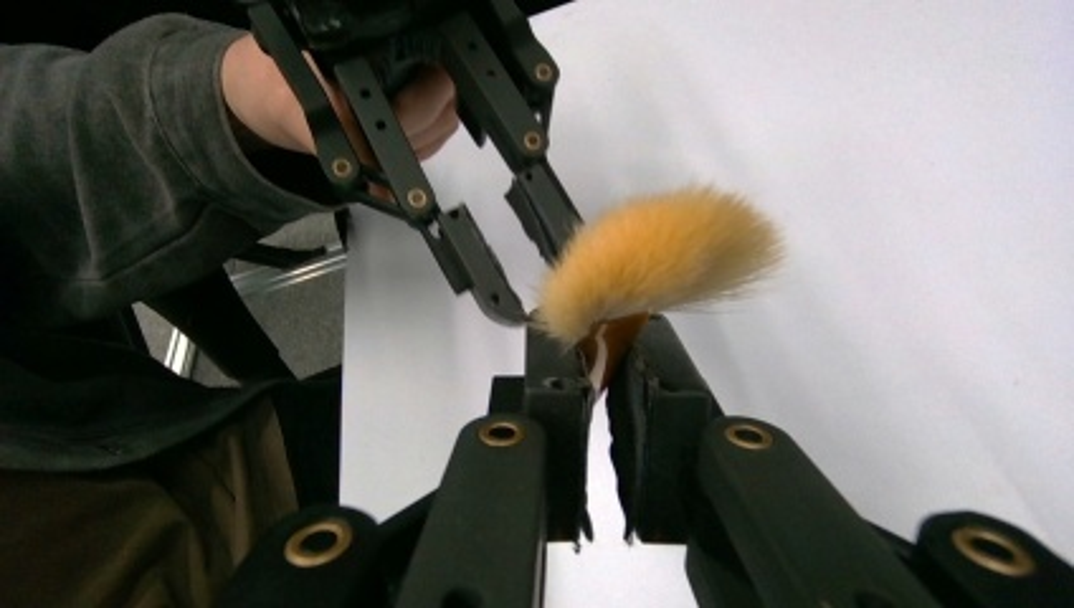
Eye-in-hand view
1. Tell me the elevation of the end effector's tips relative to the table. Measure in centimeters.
I'd estimate 14.2 cm.
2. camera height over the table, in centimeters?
It's 23.8 cm up.
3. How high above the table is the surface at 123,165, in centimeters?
Its height is 12.0 cm.
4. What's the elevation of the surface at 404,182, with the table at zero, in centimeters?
Its height is 14.0 cm.
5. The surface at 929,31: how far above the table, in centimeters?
It's 0.0 cm up.
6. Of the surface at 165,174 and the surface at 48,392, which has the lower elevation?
It's the surface at 48,392.
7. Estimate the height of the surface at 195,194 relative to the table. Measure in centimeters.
It's 10.0 cm up.
